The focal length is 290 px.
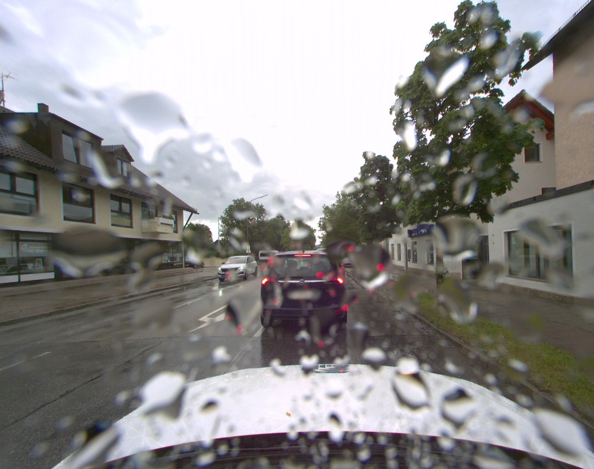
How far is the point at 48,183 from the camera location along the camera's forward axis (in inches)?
669

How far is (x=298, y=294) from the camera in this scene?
5.53m

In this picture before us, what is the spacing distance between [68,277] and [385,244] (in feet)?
96.8

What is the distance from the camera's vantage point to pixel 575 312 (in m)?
6.01

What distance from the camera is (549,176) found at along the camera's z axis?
48.0 feet

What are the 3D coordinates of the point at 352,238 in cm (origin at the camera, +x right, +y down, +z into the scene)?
(877, 67, 4490)

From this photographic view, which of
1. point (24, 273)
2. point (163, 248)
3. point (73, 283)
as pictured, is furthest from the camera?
point (163, 248)

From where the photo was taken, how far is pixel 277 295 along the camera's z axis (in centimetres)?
562

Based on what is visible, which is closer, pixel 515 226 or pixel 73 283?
pixel 515 226

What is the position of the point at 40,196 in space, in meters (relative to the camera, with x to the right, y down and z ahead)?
(-13.10, -1.86, 16.53)

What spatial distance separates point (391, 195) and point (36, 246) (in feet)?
66.7

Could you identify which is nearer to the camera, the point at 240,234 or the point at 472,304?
the point at 472,304

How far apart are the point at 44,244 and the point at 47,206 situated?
6.52 feet

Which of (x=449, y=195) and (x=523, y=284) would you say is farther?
(x=523, y=284)

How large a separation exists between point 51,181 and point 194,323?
15697 millimetres

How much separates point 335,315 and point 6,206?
1757cm

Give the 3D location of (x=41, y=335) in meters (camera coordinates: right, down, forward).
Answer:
(-5.31, 2.11, 6.52)

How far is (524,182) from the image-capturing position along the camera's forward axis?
14.8 metres

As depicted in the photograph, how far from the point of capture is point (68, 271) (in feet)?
57.8

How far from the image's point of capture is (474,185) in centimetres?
640

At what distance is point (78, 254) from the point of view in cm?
1834

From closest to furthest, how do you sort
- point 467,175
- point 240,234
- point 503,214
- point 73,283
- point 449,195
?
point 449,195 → point 467,175 → point 503,214 → point 73,283 → point 240,234

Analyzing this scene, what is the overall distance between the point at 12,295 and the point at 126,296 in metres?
4.75
